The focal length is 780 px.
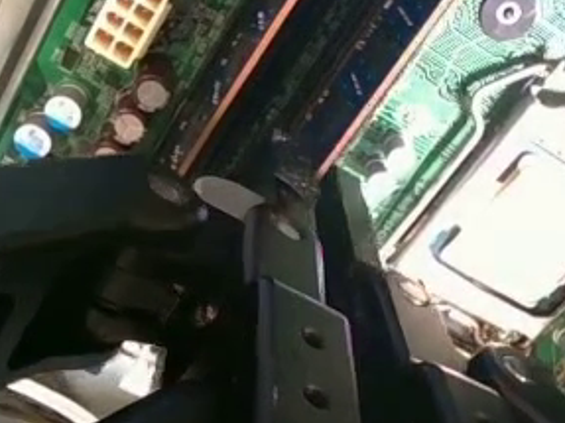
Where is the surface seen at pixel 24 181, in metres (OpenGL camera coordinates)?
(-0.032, 0.004, -0.096)

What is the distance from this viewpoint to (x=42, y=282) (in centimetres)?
9.2

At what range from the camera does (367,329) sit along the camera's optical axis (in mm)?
119

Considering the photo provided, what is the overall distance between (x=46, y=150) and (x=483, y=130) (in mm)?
97

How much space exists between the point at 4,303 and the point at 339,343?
0.132 ft

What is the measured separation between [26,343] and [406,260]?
0.113 metres

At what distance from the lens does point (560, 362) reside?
0.208 m

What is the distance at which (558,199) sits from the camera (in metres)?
0.183

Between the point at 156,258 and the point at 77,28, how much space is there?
0.257 feet

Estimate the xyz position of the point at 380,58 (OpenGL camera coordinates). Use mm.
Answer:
(18, 28, -142)

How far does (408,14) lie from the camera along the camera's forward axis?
141 mm

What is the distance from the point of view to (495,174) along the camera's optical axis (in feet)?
0.588

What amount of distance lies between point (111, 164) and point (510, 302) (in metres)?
0.123

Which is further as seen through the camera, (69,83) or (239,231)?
(69,83)

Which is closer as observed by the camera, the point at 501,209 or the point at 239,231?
the point at 239,231

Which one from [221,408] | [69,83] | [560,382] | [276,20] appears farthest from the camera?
[560,382]

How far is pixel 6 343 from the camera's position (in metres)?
0.092

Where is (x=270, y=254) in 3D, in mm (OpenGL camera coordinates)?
(-2, -6, -114)

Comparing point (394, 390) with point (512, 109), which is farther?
point (512, 109)

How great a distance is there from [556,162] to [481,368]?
7.9cm

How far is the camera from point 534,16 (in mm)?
165

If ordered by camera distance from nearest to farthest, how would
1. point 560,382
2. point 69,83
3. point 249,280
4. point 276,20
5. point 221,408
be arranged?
1. point 221,408
2. point 249,280
3. point 276,20
4. point 69,83
5. point 560,382

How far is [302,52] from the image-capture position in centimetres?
15.8
